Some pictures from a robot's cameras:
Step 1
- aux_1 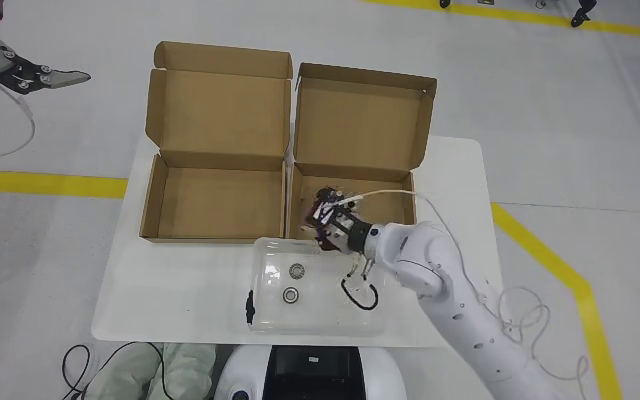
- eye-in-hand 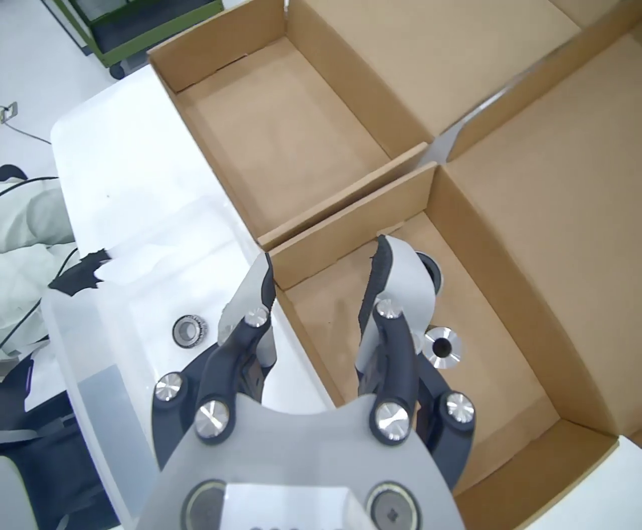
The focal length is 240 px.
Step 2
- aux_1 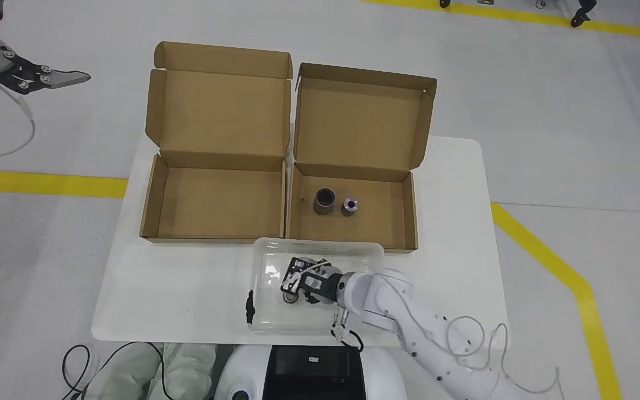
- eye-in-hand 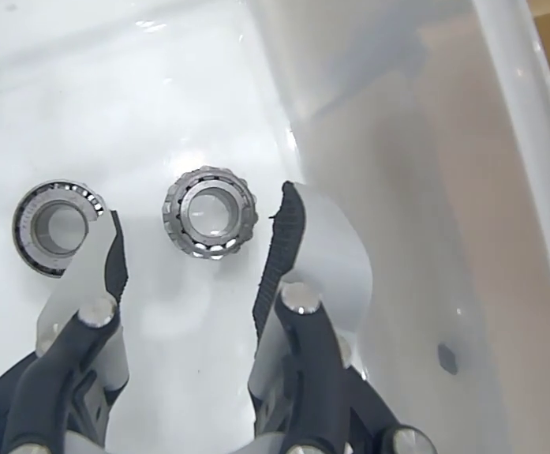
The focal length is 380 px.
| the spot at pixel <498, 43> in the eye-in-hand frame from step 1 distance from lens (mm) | 229 |
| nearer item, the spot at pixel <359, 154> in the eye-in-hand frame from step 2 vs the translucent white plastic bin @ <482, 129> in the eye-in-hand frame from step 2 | translucent white plastic bin @ <482, 129> in the eye-in-hand frame from step 2 |
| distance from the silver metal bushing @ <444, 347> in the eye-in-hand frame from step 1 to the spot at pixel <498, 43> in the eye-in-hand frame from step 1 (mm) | 320 |
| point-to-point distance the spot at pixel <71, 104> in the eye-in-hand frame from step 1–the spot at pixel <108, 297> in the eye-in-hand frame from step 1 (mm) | 1558 |
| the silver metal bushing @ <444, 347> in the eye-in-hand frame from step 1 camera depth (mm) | 216 |
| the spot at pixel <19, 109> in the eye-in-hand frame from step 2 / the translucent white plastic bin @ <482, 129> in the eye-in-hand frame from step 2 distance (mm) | 161 |
